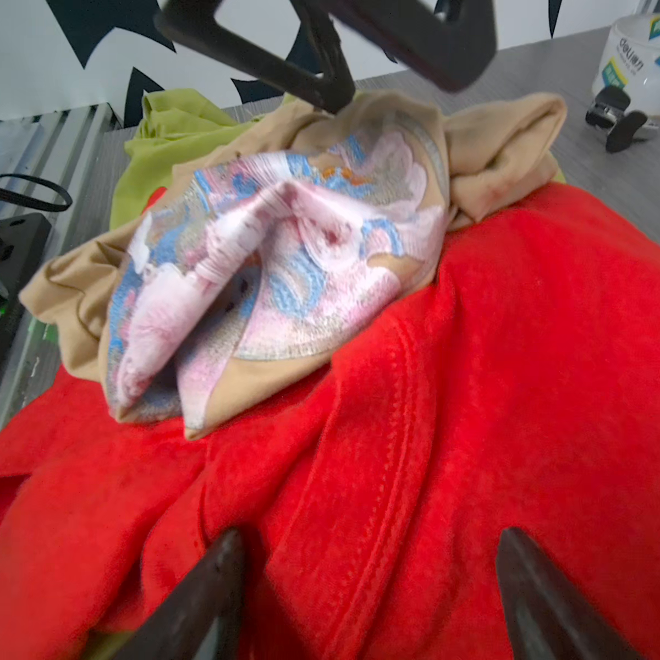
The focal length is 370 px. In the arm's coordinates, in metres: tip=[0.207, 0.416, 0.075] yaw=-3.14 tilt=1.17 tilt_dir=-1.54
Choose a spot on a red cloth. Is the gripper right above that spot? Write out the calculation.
Red cloth: at (557, 397)
Spot straight below the gripper: (372, 543)
Offset right in the picture: about 0.055 m
Offset up in the picture: about 0.032 m
Picture right, in the arm's axes = (cos(yaw), sin(yaw)) = (cos(-3.14), sin(-3.14)) = (-1.000, -0.002)
Picture up, in the arm's axes = (-sin(yaw), cos(yaw)) = (0.002, -1.000)
Move = offset right * picture right + offset up * picture up = 0.055 * (-1.000, -0.002) + 0.032 * (0.002, -1.000) = (-0.055, -0.032) m
Goal = tip + move = (0.207, 0.416) + (-0.055, -0.032) = (0.152, 0.384) m
Distance to move = sqrt((-0.055)^2 + (-0.032)^2) = 0.064 m
Lined up (within 0.02 m)? 0.064 >= 0.02, so no
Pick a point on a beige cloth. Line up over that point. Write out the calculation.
Beige cloth: at (499, 136)
Spot straight below the gripper: (372, 543)
Offset right in the picture: about 0.047 m
Offset up in the picture: about 0.107 m
Picture right, in the arm's axes = (cos(yaw), sin(yaw)) = (cos(-3.14), sin(-3.14)) = (-1.000, -0.002)
Picture up, in the arm's axes = (-sin(yaw), cos(yaw)) = (0.002, -1.000)
Move = offset right * picture right + offset up * picture up = 0.047 * (-1.000, -0.002) + 0.107 * (0.002, -1.000) = (-0.047, -0.107) m
Goal = tip + move = (0.207, 0.416) + (-0.047, -0.107) = (0.160, 0.309) m
Distance to move = sqrt((-0.047)^2 + (-0.107)^2) = 0.117 m
Lined up before moving (within 0.02 m)? 0.117 >= 0.02, so no
